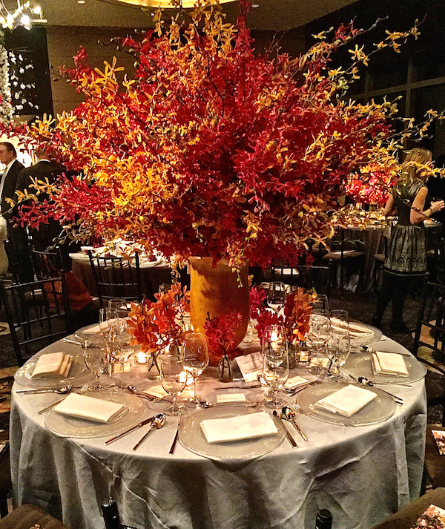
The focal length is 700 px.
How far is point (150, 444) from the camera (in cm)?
206.4
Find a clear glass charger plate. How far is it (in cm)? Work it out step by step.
Position in the image: (230, 447)
Opposite edges: (179, 431), (282, 441)
Size in the image = sqrt((282 - 179)^2 + (441 - 431)^2) = 103 px
Physical size ≈ 30.1 cm
Depth = focal length * physical size / size in the image = 700 * 30.1 / 103 = 204.6 cm
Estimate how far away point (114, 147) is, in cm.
235.3
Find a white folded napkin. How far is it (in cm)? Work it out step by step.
Position in the image: (238, 427)
Opposite edges: (202, 431), (274, 424)
Size in the image = sqrt((274 - 202)^2 + (431 - 424)^2) = 72 px
Physical size ≈ 21.7 cm
Depth = focal length * physical size / size in the image = 700 * 21.7 / 72 = 211.0 cm
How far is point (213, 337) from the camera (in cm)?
241.2
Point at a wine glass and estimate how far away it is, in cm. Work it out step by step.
Position in the image: (195, 359)
Opposite edges: (195, 405), (196, 332)
Size in the image = sqrt((196 - 195)^2 + (405 - 332)^2) = 73 px
Physical size ≈ 23.9 cm
Depth = focal length * physical size / size in the image = 700 * 23.9 / 73 = 229.2 cm
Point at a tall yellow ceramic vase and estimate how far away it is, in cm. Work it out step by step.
Position in the image: (218, 295)
Opposite edges: (208, 257), (234, 346)
Size in the image = sqrt((234 - 208)^2 + (346 - 257)^2) = 93 px
Physical size ≈ 33.1 cm
Depth = focal length * physical size / size in the image = 700 * 33.1 / 93 = 249.1 cm
